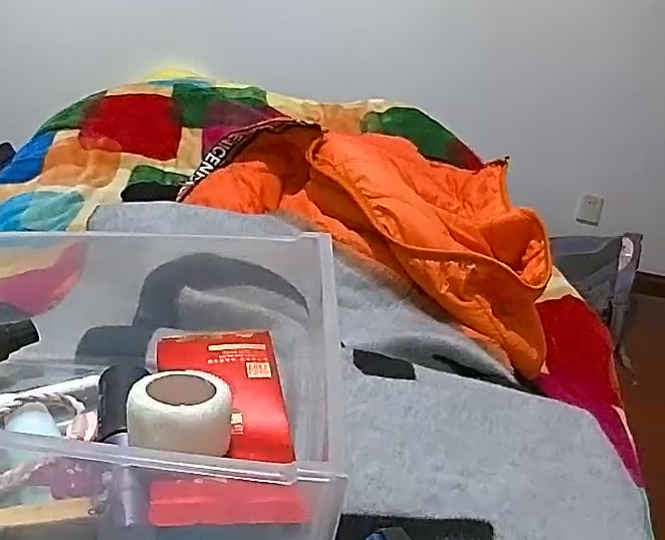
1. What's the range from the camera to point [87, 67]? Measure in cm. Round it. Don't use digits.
One hundred sixty-nine centimetres
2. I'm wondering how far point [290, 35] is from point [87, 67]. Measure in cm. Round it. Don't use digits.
Sixty centimetres
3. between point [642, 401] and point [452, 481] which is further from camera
Point [642, 401]
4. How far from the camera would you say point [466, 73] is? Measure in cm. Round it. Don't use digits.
One hundred seventy-six centimetres
